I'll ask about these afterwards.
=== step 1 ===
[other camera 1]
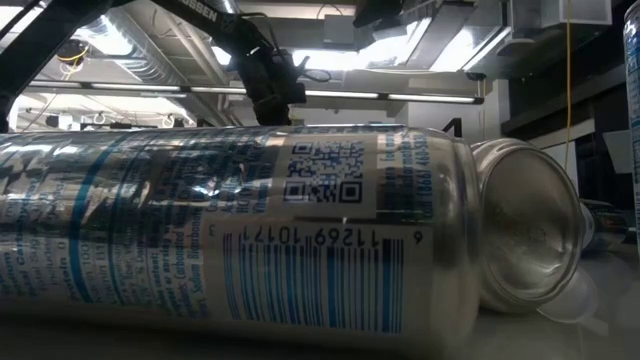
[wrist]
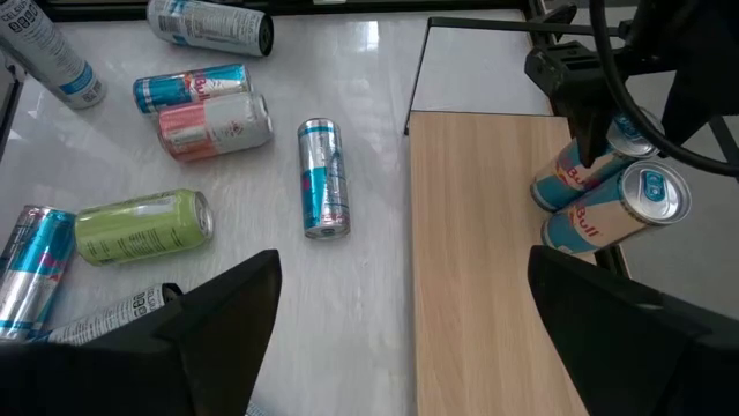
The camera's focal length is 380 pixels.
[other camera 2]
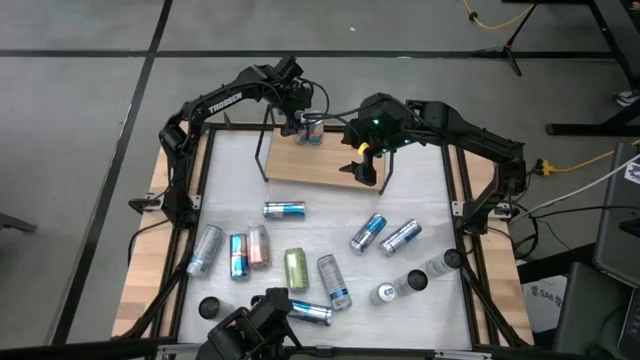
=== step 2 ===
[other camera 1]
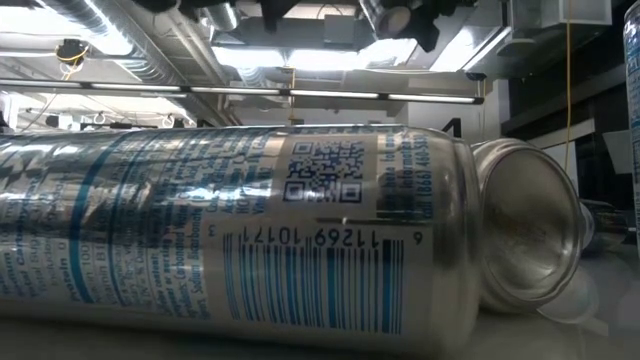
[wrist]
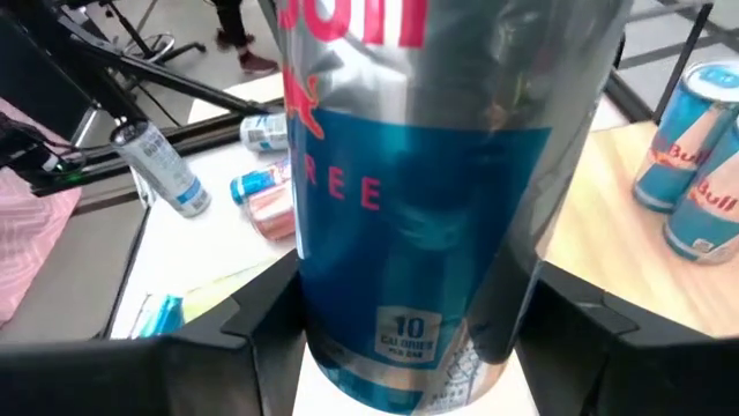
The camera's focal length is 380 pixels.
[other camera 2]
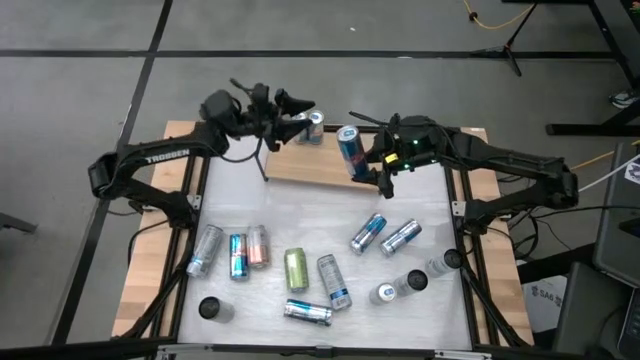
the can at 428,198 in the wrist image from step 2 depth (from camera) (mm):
59
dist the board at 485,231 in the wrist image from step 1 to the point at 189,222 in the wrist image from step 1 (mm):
312
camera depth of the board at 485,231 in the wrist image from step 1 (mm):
405
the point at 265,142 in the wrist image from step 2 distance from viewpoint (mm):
596
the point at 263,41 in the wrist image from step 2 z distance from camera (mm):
2720
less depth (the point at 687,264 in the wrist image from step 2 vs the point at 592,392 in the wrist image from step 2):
point at 592,392 in the wrist image from step 2
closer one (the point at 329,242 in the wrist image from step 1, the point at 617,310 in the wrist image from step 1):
point at 617,310 in the wrist image from step 1
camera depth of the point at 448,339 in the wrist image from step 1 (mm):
366
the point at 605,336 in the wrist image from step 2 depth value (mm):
66
